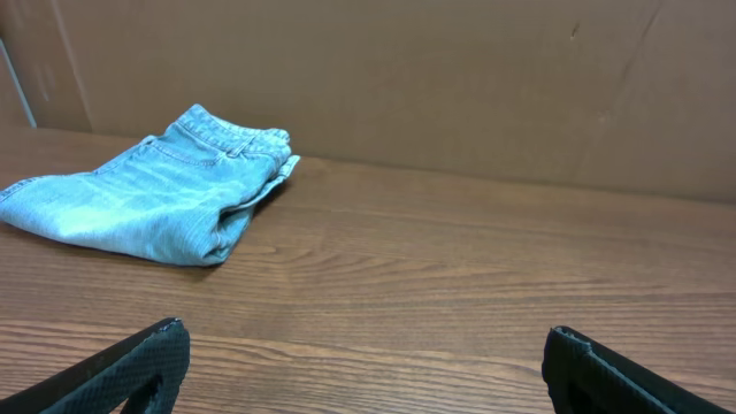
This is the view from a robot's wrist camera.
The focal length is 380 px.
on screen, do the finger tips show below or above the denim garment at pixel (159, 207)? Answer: Below
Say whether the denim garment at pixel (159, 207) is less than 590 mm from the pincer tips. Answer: Yes
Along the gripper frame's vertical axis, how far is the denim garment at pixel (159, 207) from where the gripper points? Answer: Down: 94 mm
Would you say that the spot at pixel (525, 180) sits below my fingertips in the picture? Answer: No
